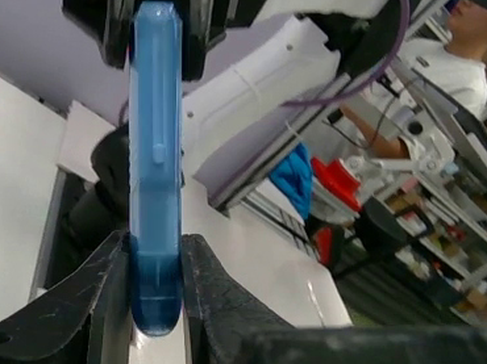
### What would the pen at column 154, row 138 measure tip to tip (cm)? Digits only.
8.0

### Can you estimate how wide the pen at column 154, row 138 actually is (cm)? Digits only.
1.2

